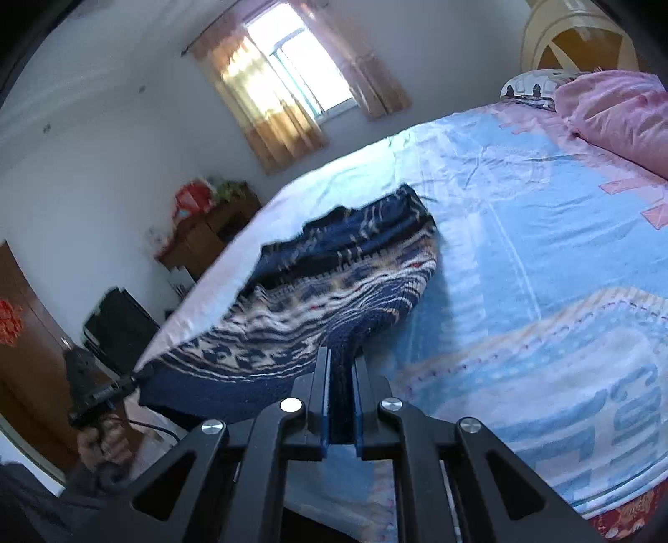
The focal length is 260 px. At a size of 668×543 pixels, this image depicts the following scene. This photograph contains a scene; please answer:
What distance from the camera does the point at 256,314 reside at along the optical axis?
1.373 ft

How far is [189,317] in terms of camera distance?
0.678 metres

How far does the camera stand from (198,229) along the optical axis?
1968 millimetres

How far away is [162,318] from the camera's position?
2.010 meters

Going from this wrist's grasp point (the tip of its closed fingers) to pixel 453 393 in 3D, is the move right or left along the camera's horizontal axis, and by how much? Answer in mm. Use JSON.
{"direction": "right", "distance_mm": 87}

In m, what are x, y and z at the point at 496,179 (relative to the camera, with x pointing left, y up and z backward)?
(-0.305, 0.206, -0.393)

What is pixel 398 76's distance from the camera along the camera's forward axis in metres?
1.540

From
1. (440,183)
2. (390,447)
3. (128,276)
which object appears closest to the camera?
(390,447)

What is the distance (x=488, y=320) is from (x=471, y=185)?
0.349 m

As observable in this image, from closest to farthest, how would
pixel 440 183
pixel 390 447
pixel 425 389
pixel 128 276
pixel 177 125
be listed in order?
pixel 390 447 → pixel 425 389 → pixel 440 183 → pixel 128 276 → pixel 177 125

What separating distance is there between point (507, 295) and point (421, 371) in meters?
0.109

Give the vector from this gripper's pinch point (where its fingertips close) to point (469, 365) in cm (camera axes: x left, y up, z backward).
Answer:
(-10.4, -2.6, -5.1)

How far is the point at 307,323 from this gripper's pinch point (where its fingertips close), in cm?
20.9

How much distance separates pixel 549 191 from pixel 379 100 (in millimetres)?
1959

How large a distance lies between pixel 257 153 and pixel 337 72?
114.4 centimetres

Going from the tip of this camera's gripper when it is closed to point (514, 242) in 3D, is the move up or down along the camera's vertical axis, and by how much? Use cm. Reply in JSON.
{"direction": "up", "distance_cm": 9.0}

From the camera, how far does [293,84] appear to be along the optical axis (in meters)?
1.796

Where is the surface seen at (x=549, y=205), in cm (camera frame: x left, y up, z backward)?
(-30.3, 11.6, -26.0)

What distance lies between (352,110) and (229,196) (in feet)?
4.771

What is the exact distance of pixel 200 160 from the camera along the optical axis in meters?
2.464

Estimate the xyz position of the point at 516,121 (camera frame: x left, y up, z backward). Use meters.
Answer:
(-0.598, 0.553, -0.567)

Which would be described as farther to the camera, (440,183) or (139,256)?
(139,256)

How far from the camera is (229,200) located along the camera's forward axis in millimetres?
2319

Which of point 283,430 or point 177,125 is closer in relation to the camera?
point 283,430

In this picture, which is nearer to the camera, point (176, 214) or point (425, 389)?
point (425, 389)

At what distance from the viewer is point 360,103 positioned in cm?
174.3

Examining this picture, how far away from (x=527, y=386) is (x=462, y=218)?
0.965 ft
